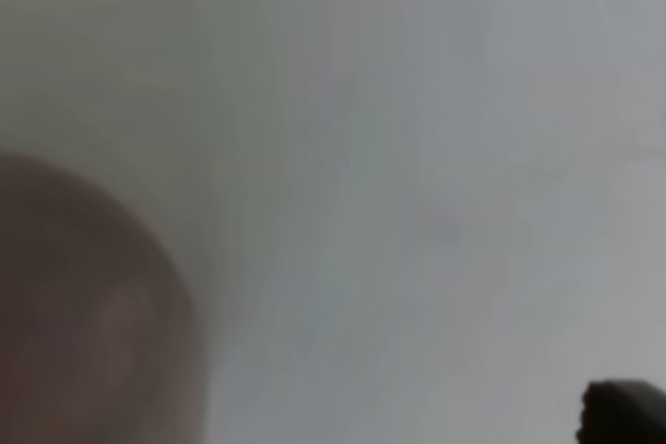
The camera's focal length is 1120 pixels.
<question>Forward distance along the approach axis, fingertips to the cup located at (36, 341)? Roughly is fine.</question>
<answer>4 cm</answer>
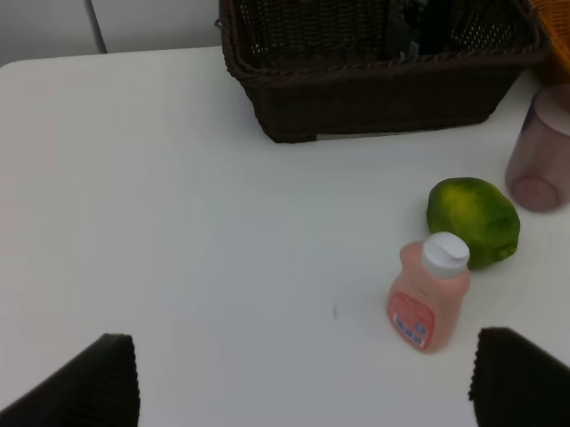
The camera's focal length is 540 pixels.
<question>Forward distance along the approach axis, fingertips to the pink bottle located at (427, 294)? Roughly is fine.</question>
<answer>20 cm</answer>
